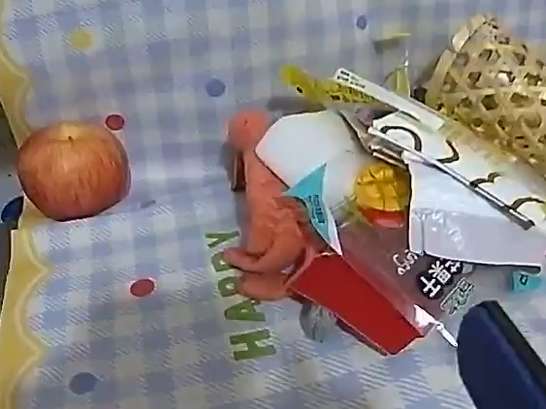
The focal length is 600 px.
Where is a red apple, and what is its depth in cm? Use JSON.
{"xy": [75, 169], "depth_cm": 41.3}
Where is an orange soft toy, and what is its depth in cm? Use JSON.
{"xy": [279, 239], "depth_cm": 32.9}
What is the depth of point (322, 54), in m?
0.470
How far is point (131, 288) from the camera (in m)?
0.369
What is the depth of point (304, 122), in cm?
37.4
